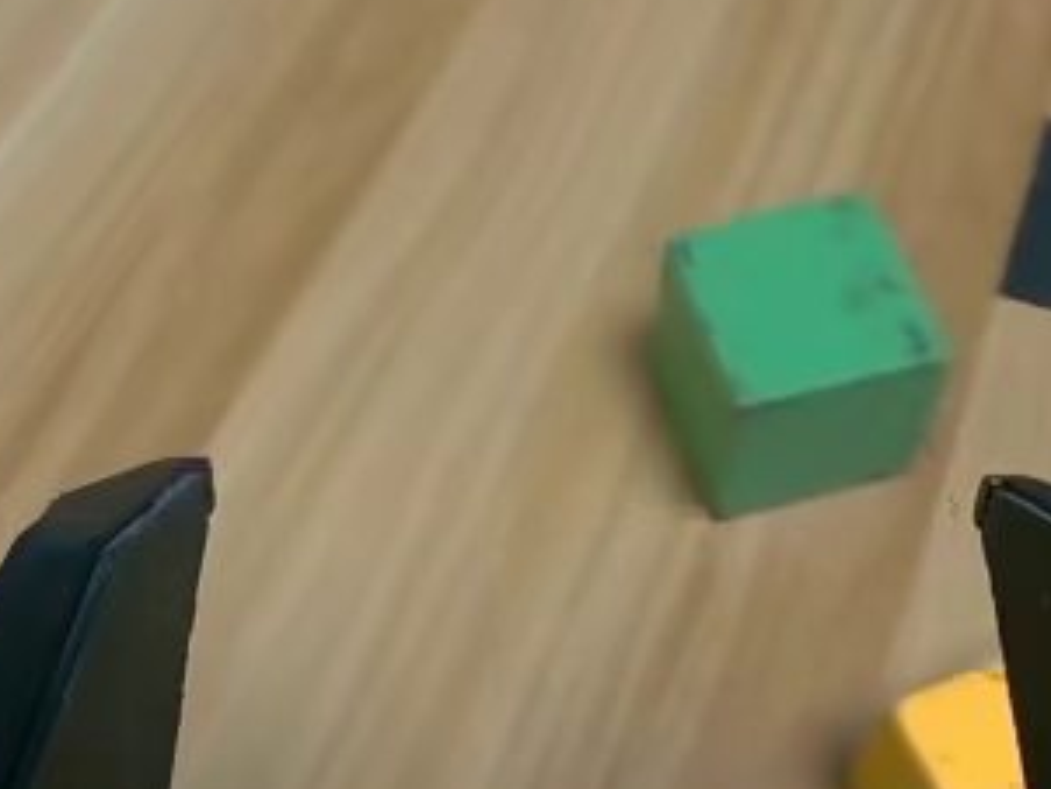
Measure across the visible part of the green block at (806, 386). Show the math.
True size ≈ 5.3 cm
Edges: (758, 210), (835, 489)
Apparent size = √((835 - 758)² + (489 - 210)²) = 289 px
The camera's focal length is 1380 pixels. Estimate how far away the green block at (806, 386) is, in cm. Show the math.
Depth = focal length · true size / apparent size = 1380 · 5.3 / 289 = 25.3 cm
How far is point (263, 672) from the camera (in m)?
0.25
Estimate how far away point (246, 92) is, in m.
0.32
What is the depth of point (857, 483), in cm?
25.8
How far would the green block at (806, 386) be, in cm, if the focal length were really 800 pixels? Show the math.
Depth = focal length · true size / apparent size = 800 · 5.3 / 289 = 14.7 cm
